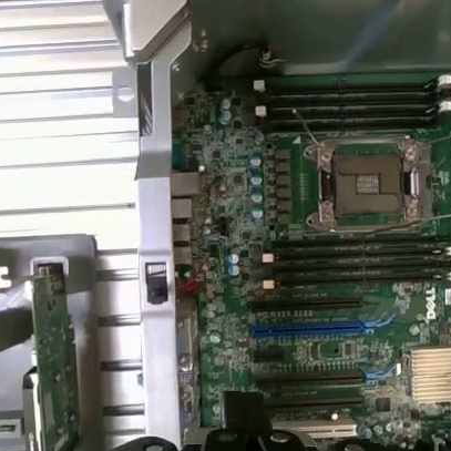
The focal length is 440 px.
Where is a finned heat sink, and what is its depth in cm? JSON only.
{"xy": [436, 371], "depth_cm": 35.0}
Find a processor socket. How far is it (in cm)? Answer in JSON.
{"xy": [359, 184], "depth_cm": 35.6}
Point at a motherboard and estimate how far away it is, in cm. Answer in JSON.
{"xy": [342, 334], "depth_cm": 36.0}
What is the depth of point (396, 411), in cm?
36.1
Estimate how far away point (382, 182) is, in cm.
35.5
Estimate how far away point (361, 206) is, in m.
0.356
